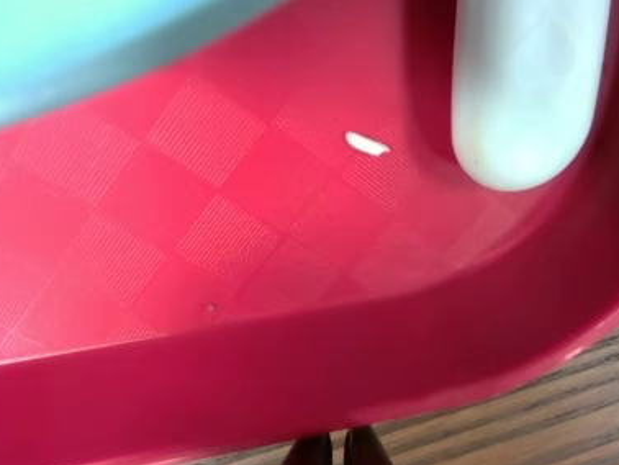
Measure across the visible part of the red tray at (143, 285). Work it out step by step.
Real size ≈ 6.4 cm
Edges: (273, 12), (357, 423)
Size in pixels = sqrt((357 - 273)^2 + (423 - 12)^2) = 419 px
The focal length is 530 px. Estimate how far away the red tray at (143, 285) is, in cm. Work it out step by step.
Depth = focal length * real size / size in pixels = 530 * 6.4 / 419 = 8.1 cm
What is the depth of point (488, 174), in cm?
8.1
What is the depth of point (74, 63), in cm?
7.3
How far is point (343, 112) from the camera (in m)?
0.08
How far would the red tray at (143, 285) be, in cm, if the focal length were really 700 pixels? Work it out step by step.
Depth = focal length * real size / size in pixels = 700 * 6.4 / 419 = 10.7 cm
